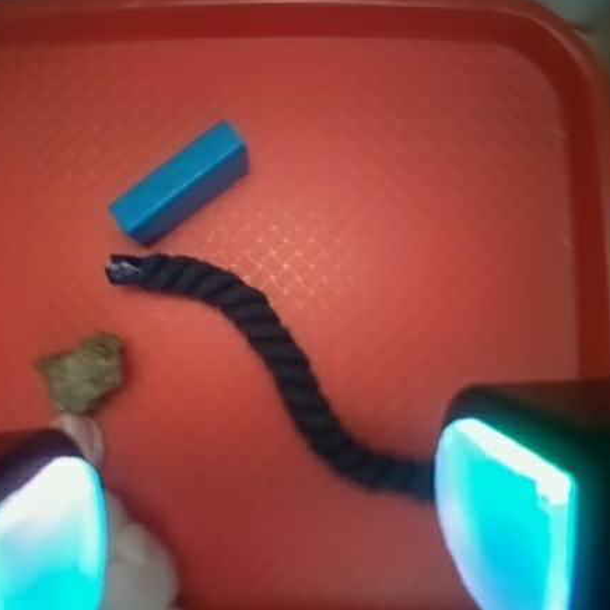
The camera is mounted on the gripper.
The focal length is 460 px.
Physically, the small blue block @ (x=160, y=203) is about 0.06m in length.
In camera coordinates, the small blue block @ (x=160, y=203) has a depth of 0.19m.
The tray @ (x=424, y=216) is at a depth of 0.21m.
